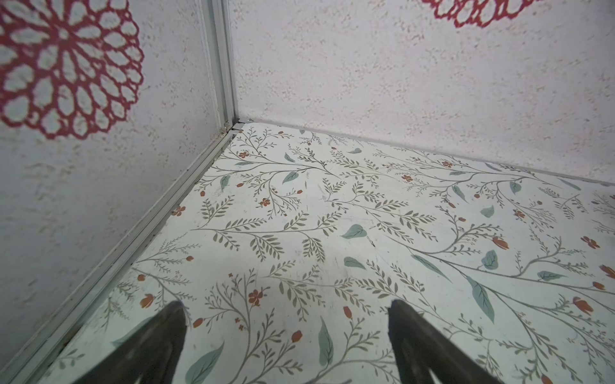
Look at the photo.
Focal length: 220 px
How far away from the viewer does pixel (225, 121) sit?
I'd estimate 459 mm.
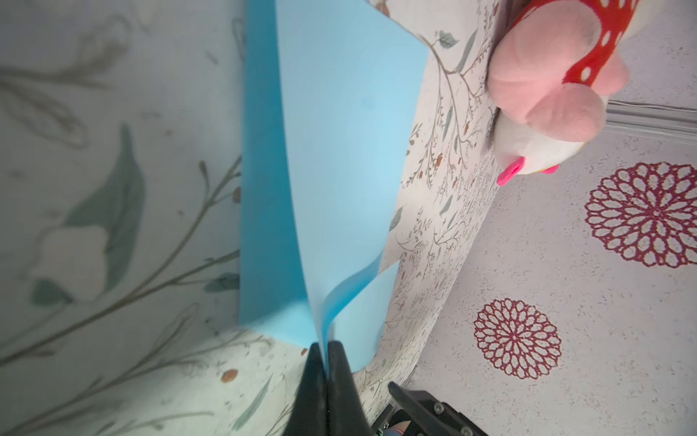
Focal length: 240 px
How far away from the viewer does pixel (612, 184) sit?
I'd estimate 553 mm.
